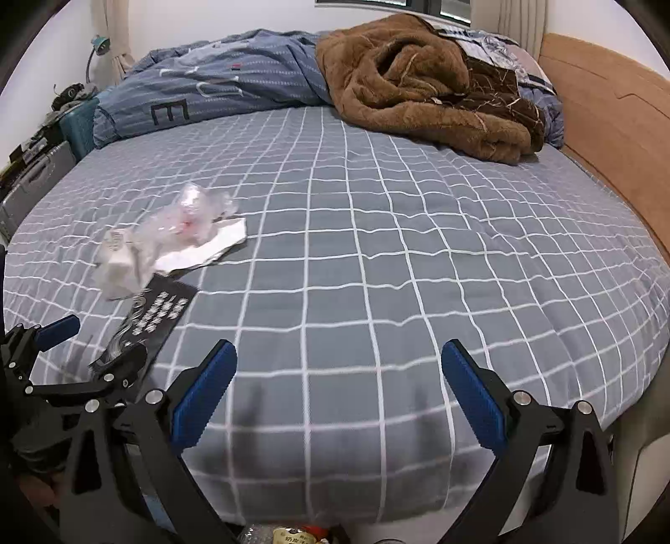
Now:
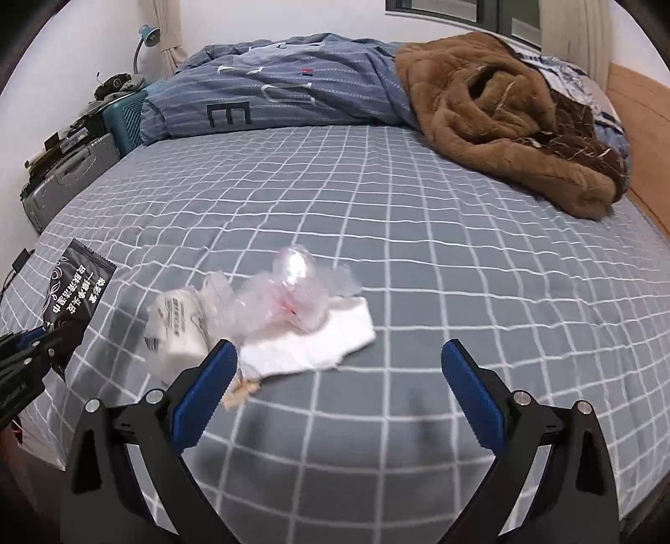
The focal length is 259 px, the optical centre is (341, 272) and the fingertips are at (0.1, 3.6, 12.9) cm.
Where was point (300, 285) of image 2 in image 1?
[194, 205]
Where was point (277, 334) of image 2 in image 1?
[182, 246]
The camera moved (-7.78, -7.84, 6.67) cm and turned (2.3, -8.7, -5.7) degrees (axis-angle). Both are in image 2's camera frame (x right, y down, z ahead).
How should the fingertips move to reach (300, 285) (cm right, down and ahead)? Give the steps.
Same point in image 1: (194, 205)
Lens distortion: too large to triangulate
Estimated depth ≈ 17.5 cm
Right of the camera = (x - centre x) × depth / focal length = (300 - 341) × 17.5 / 259 = -2.8 cm
Down from the camera = (y - centre y) × depth / focal length = (285 - 272) × 17.5 / 259 = 0.9 cm
From the fingertips = (right, down, depth) - fingertips = (-2.8, 0.9, 17.5) - (0.1, 3.6, 12.9) = (-2.9, -2.7, 4.6) cm
If I closed now, would that point be between the fingertips? no
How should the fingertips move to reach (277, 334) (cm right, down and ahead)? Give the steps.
Same point in image 1: (182, 246)
Lens distortion: too large to triangulate
Estimated depth ≈ 18.5 cm
Right of the camera ≈ -4.8 cm
Down from the camera ≈ 4.6 cm
From the fingertips = (right, down, depth) - fingertips = (-4.8, 4.6, 18.5) - (0.1, 3.6, 12.9) = (-4.9, 1.0, 5.6) cm
If I closed now, would that point be between the fingertips? no
